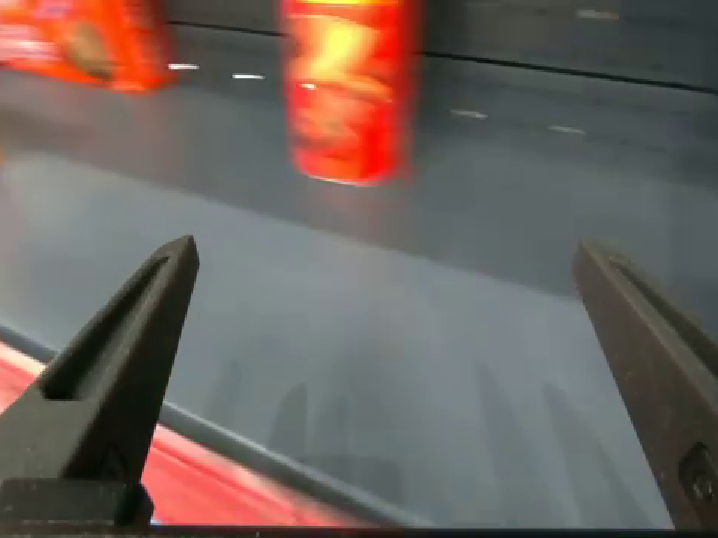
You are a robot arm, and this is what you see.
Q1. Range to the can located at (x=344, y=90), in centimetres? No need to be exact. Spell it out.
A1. twenty-eight centimetres

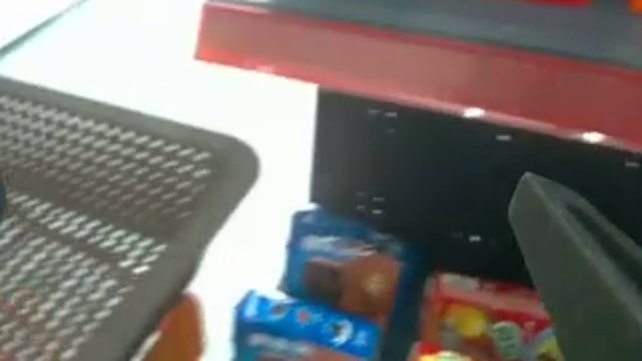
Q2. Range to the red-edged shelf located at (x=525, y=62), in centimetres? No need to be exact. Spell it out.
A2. thirty-four centimetres

